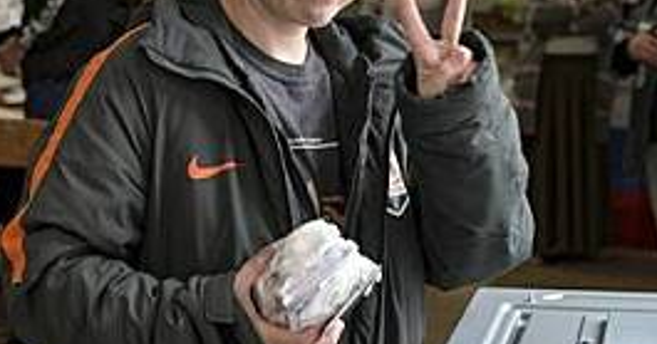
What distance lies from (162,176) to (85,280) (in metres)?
0.13

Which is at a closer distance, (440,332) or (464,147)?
(464,147)

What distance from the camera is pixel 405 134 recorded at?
59.7 inches

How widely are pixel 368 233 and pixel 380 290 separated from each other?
0.06 meters

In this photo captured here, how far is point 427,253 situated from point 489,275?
71 mm

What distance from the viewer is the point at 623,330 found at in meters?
1.40

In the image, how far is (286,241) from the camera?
1.29 metres

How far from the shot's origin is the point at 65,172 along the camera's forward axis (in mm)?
1469

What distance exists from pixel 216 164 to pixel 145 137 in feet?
0.24

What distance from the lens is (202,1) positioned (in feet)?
5.21

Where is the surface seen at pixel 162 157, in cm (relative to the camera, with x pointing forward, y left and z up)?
(150, 16, 1)

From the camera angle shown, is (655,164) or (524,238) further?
(655,164)

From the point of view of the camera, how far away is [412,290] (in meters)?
1.60

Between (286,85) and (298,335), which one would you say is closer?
(298,335)

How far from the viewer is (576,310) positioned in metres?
1.51

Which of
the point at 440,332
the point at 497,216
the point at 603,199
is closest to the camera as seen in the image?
the point at 497,216

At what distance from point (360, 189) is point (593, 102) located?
15.3 feet

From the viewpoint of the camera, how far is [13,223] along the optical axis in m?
1.51

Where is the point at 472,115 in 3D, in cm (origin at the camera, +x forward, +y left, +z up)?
(149, -13, 5)

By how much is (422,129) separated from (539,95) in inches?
184

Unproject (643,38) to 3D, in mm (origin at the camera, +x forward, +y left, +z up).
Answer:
(4773, -914, 393)

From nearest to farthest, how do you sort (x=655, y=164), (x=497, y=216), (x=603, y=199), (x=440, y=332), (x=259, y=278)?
(x=259, y=278)
(x=497, y=216)
(x=440, y=332)
(x=655, y=164)
(x=603, y=199)

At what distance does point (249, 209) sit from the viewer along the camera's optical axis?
1511mm
